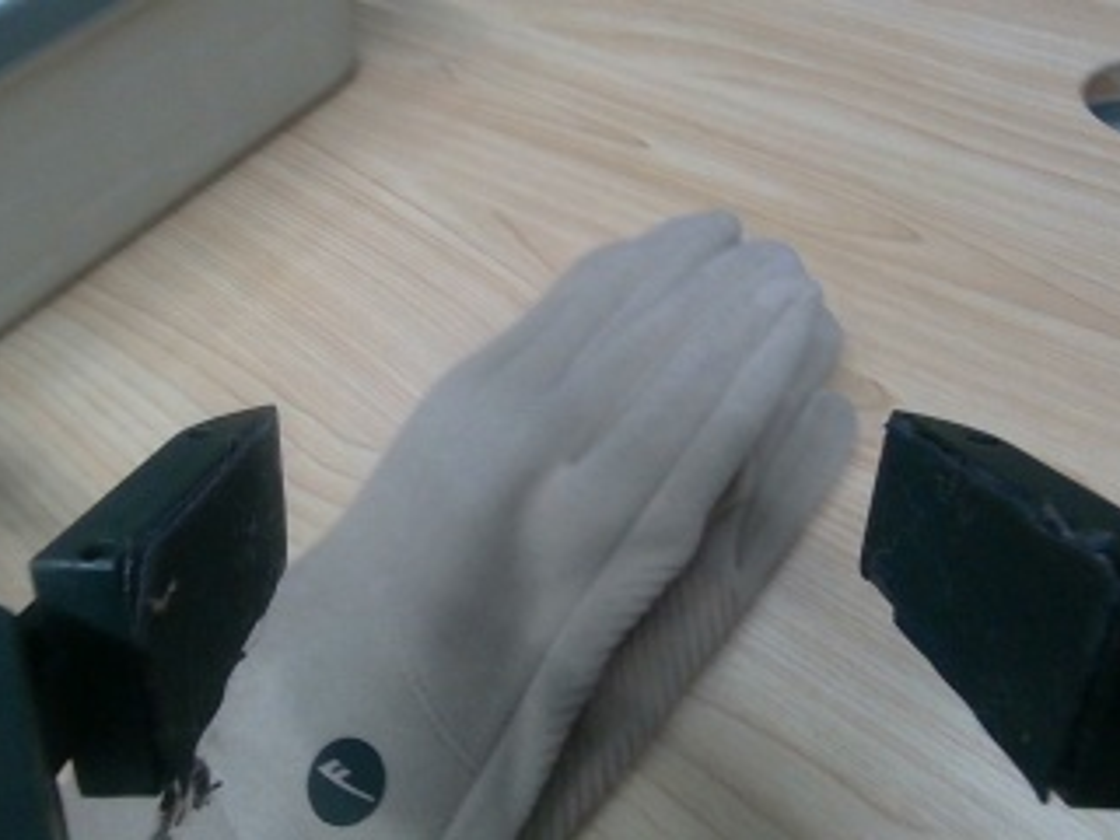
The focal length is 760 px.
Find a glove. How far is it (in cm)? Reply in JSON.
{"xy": [547, 579], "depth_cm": 17.7}
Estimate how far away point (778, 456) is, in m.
0.198
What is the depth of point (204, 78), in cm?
26.9
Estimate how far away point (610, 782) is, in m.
0.163
